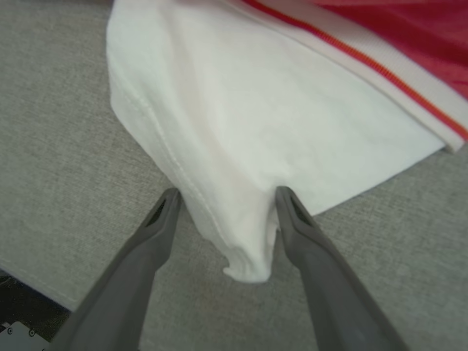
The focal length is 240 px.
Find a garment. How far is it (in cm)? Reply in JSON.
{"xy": [254, 107], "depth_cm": 9.8}
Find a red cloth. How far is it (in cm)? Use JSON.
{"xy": [464, 37], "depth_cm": 7.3}
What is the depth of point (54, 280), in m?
0.113
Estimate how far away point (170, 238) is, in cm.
8.9
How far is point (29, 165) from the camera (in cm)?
11.7
